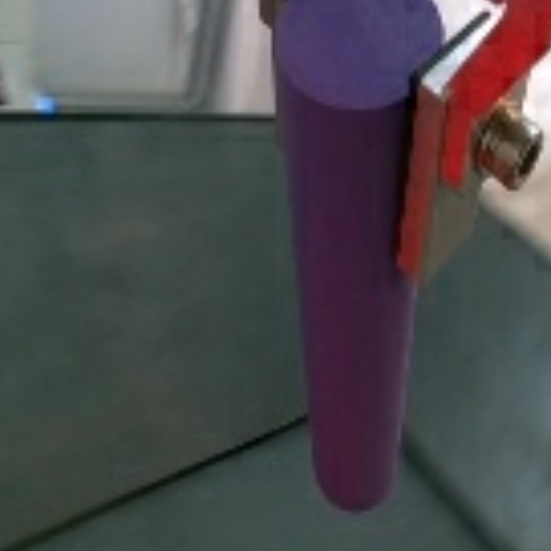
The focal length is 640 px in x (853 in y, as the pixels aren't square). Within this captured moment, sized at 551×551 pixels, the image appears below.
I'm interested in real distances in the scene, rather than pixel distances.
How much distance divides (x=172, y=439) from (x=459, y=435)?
26.4cm

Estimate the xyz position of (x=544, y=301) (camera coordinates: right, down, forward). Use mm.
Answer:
(262, 19, 597)

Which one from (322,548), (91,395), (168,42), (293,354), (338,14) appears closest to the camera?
(338,14)

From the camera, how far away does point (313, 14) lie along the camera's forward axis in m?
0.133

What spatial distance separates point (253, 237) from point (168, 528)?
0.199 metres

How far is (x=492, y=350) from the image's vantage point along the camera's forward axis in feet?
1.955

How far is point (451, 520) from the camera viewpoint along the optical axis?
54.7 centimetres

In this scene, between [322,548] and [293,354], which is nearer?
[322,548]

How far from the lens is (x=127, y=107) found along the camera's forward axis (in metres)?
1.015

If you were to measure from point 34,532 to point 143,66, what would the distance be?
77.4cm

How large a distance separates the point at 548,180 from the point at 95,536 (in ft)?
1.724

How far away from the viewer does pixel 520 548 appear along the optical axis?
520mm

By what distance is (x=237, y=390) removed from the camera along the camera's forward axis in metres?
0.532

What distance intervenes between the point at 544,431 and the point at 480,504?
0.077 metres

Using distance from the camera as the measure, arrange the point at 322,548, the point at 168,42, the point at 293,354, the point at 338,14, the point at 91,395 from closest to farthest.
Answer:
the point at 338,14 → the point at 91,395 → the point at 322,548 → the point at 293,354 → the point at 168,42

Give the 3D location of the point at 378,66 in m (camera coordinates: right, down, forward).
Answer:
(0.021, -0.031, 0.125)

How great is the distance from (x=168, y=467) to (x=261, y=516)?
7.7 cm

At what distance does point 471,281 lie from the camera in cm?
63.1

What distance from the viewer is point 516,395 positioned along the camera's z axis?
571 millimetres

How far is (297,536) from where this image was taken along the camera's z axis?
0.488 m

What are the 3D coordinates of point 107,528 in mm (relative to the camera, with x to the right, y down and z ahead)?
(-116, 132, 444)

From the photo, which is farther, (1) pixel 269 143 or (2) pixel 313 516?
(1) pixel 269 143

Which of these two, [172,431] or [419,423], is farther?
[419,423]
